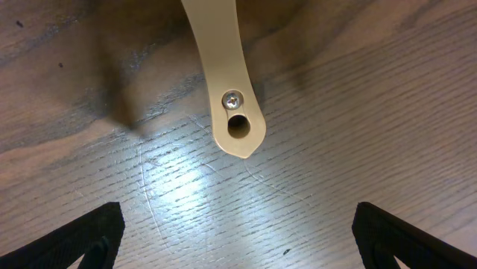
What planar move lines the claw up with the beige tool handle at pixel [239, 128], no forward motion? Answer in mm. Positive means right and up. (1, 26)
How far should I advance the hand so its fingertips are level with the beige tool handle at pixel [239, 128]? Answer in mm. 33
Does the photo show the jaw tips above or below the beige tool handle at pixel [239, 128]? below
